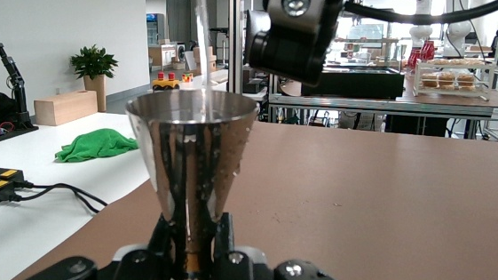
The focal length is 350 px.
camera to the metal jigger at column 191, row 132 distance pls 10.6 cm
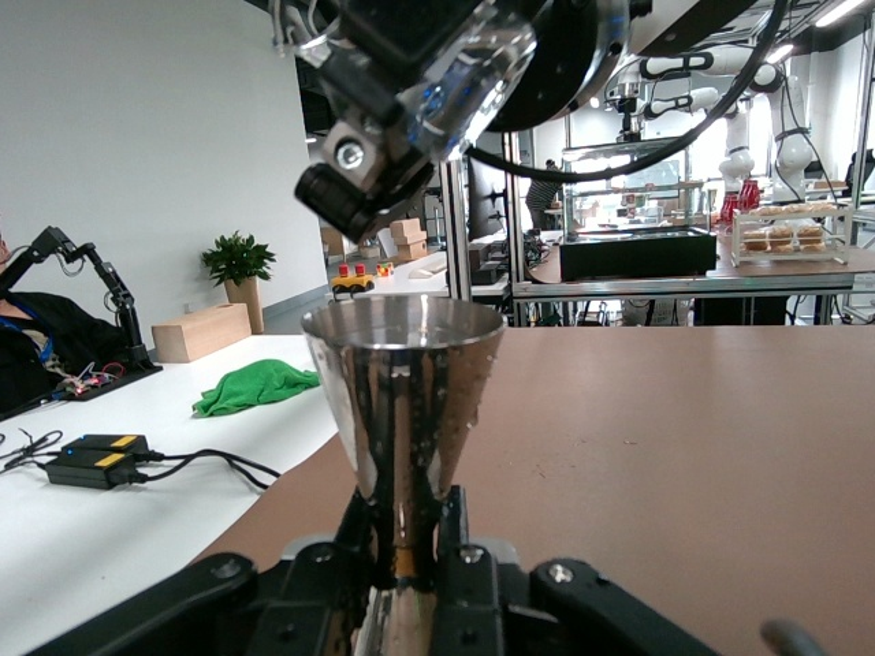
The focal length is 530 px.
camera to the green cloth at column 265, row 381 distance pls 93.9 cm
